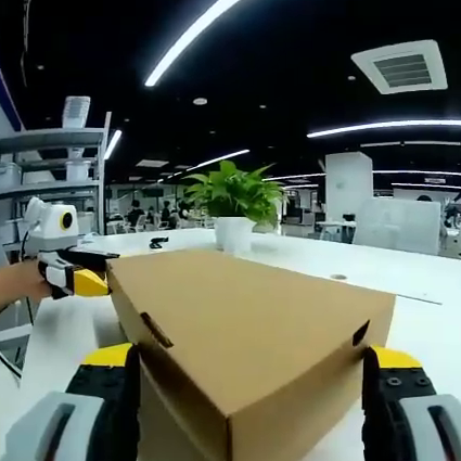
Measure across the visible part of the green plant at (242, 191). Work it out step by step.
True span ~ 36.0 cm
Edge pixels: (193, 185), (284, 197)
Span in pixels = sqrt((284 - 193)**2 + (197 - 185)**2) = 92 px
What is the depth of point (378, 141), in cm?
383.1
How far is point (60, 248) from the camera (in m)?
0.255
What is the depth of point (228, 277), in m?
0.193
